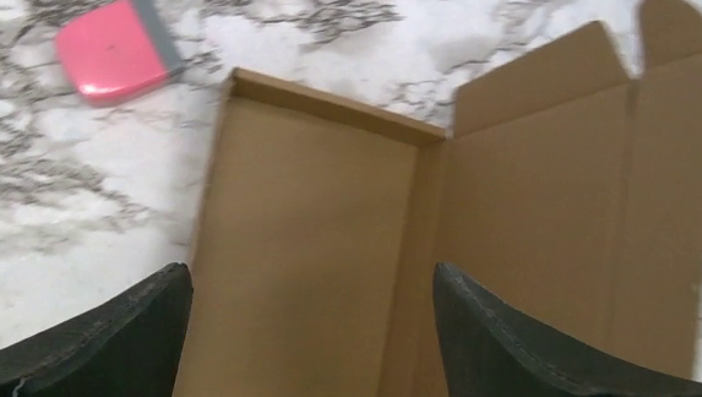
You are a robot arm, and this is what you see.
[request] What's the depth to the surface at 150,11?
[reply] About 25.8 cm.
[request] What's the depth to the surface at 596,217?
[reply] About 19.6 cm.
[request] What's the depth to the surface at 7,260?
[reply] About 24.6 cm.
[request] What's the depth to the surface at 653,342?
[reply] About 16.4 cm.
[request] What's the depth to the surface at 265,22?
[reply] About 30.4 cm.
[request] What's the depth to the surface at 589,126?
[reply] About 20.6 cm.
